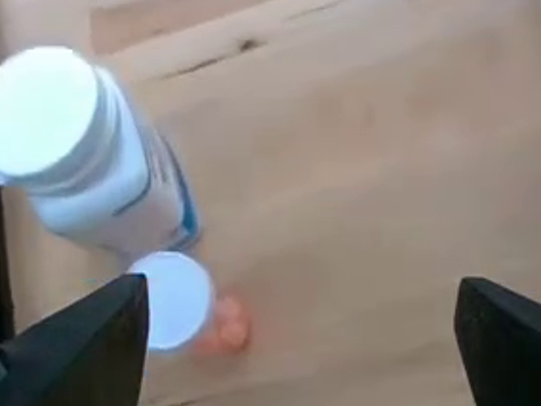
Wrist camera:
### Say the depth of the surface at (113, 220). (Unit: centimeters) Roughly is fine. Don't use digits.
nineteen centimetres

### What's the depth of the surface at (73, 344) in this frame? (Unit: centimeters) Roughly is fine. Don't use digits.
eight centimetres

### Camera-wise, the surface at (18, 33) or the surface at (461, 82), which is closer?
the surface at (461, 82)

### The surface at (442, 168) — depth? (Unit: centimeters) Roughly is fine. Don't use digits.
twenty-three centimetres

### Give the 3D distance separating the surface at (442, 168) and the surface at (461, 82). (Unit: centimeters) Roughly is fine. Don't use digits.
four centimetres

